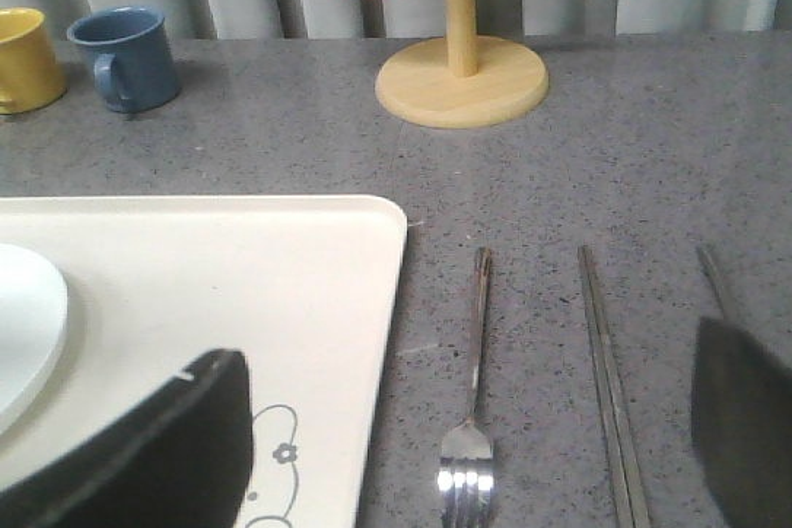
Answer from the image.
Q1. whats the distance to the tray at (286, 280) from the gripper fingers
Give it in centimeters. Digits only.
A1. 33.5

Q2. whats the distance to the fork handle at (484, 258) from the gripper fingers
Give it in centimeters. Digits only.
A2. 32.5

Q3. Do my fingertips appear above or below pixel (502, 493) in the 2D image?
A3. above

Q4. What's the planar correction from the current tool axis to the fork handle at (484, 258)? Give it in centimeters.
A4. right by 0.9; down by 11.8

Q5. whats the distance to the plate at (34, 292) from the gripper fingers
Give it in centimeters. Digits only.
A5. 39.3

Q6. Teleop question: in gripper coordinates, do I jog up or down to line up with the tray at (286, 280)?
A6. down

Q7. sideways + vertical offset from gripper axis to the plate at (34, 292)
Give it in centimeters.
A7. left by 25.2; down by 12.7

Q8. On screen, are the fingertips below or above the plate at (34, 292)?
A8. below

